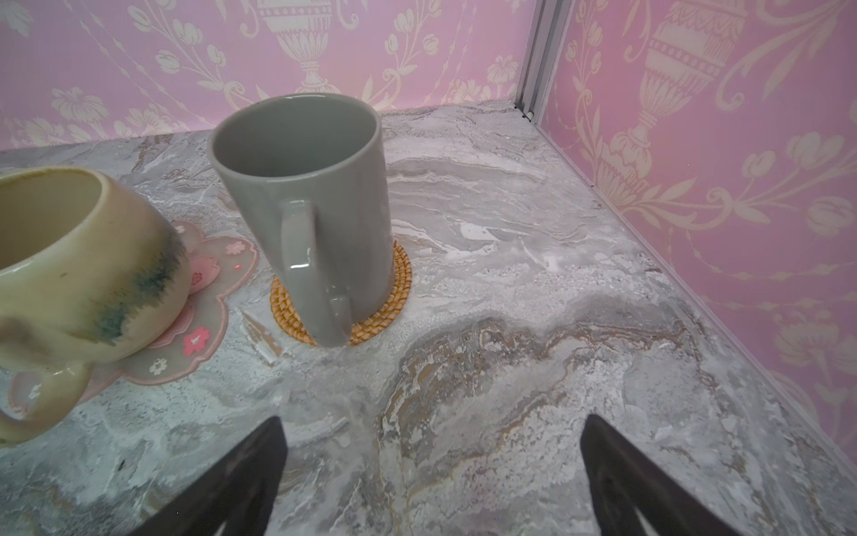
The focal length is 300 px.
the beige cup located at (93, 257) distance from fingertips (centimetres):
18.1
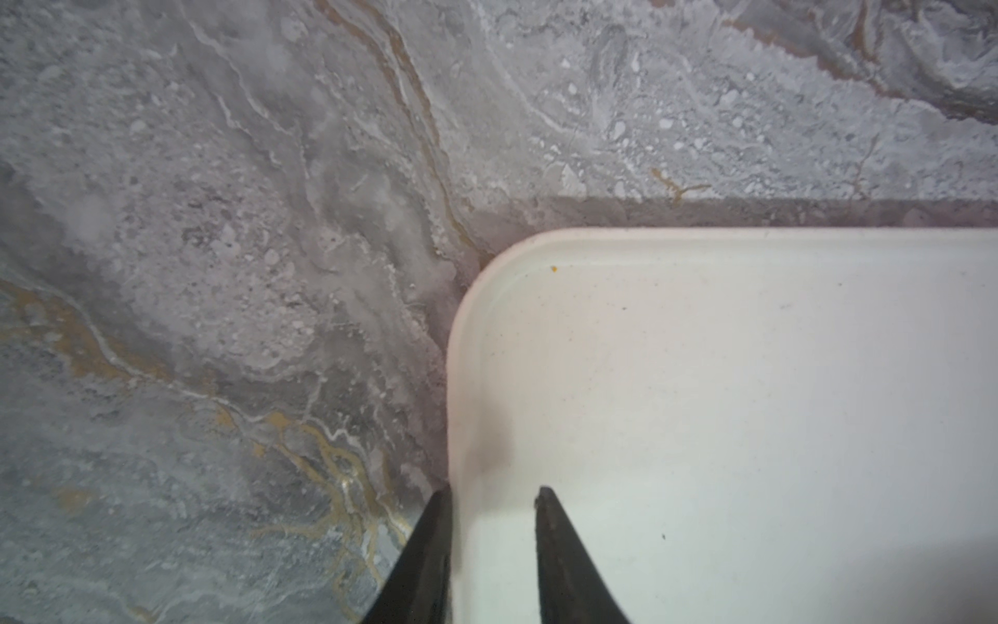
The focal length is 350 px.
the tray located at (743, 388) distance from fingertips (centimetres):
9.2
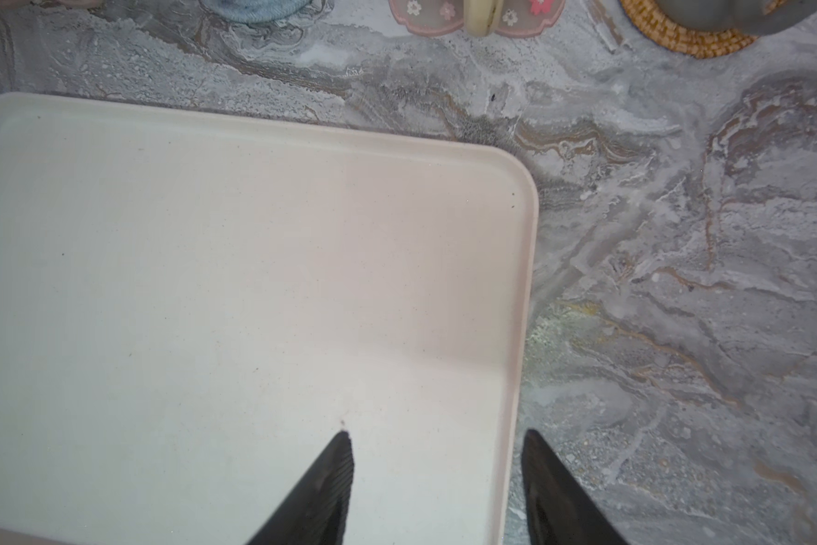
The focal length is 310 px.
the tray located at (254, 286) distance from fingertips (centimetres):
16.3
